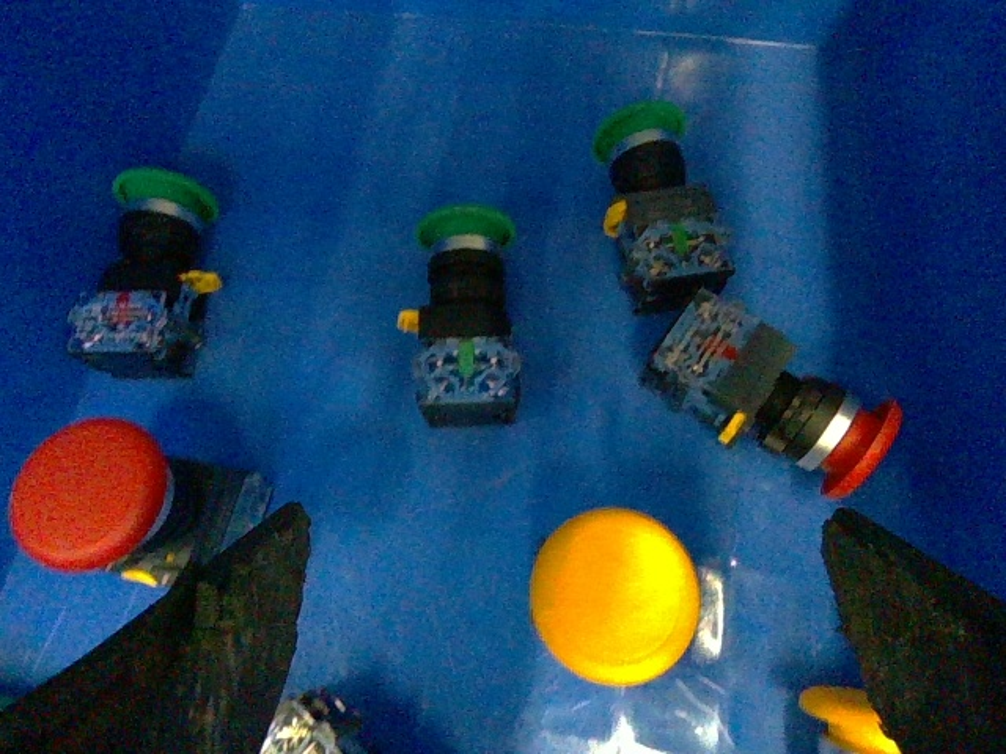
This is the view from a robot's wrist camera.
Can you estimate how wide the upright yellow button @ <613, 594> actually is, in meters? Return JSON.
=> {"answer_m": 0.041}
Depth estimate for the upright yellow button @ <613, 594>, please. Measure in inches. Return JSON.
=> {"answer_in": 5.6}
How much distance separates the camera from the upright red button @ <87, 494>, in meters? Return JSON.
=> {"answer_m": 0.157}
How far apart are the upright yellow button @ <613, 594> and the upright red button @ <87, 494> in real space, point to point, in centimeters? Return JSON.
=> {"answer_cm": 13.3}
